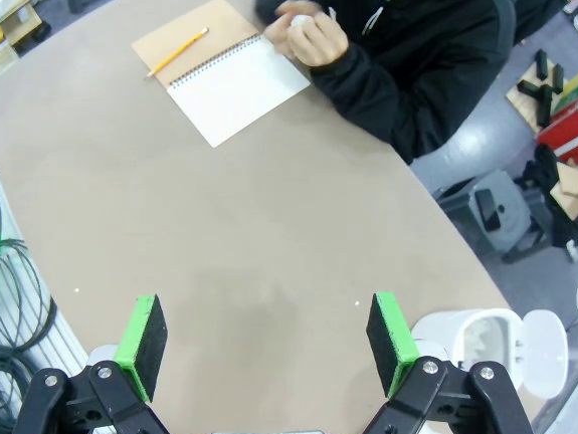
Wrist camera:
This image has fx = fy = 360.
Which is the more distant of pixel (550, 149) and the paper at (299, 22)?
I think pixel (550, 149).

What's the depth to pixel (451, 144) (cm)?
Maybe 171.2 cm.

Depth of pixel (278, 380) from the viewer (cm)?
The depth is 49.1 cm.

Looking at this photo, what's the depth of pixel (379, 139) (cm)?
I'd say 60.5 cm.

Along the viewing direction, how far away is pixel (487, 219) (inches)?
About 45.3 in.

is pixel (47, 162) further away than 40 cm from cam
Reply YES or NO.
YES

